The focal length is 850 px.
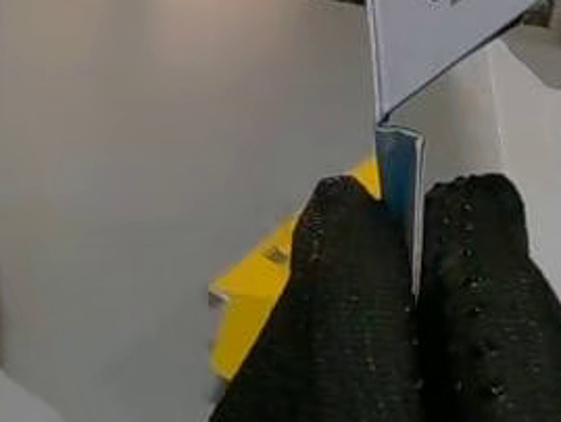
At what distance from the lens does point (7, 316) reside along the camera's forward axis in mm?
307

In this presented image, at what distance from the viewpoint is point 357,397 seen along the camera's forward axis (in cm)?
6.0

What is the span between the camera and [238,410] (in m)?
0.065

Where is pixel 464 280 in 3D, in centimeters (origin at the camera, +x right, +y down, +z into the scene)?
(1.6, 0.6, 7.4)

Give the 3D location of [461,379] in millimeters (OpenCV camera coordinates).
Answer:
(14, 13, 66)

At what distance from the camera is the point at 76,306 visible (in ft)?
1.030

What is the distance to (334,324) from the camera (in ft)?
0.217

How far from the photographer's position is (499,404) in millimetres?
62

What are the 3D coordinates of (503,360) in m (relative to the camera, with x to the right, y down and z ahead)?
(0.017, 0.011, 0.065)

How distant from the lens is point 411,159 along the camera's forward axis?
0.087 metres

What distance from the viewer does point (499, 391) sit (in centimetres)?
6.3

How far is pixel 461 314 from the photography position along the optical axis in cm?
7.0

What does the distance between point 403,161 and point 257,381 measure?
32 millimetres
